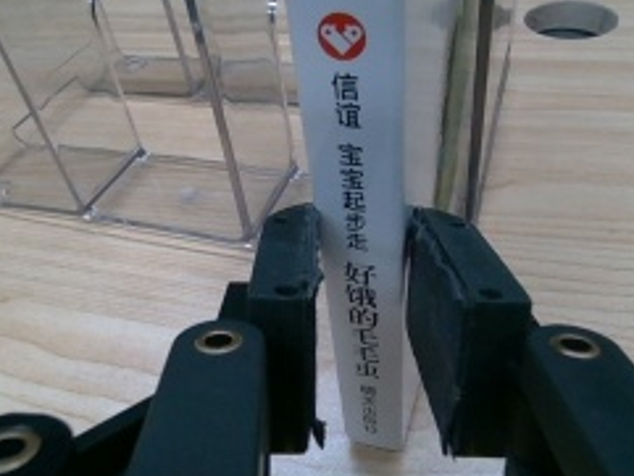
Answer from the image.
distance from camera to the white book at pixel (364, 119)?
Somewhere near 8.5 centimetres.
Which object has the greater depth, pixel (219, 406) or pixel (532, 253)?
Pixel (532, 253) is the more distant one.
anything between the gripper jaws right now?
Yes, a white book with Chinese text on its spine is between the jaws.
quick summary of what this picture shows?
A black two-finger gripper is around the spine of a white book standing on a light wood-grain surface, with clear plastic holders behind it.
Verify: pixel (314, 235) has smaller depth from the camera than pixel (61, 161).
yes
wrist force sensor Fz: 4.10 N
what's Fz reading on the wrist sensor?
4.10 N
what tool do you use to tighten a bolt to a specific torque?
a torque wrench
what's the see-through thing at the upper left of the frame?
a clear plastic organizer
